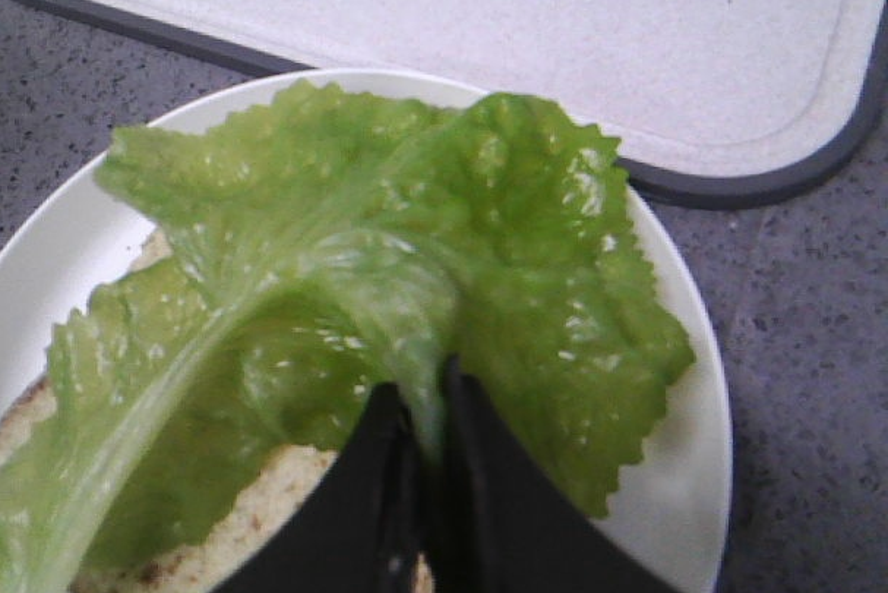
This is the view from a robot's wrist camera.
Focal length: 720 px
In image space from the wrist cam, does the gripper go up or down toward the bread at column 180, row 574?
To point straight at the bread at column 180, row 574, the robot's hand shifts in its camera picture down.
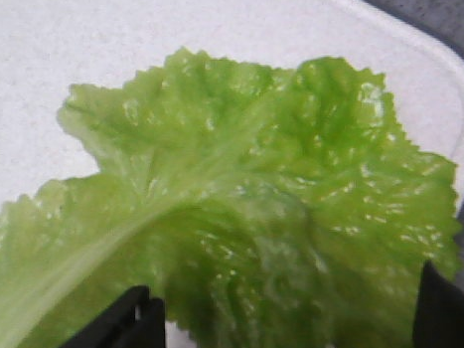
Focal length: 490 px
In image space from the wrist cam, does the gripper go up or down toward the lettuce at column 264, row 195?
To point straight at the lettuce, the robot's hand shifts in its camera picture up.
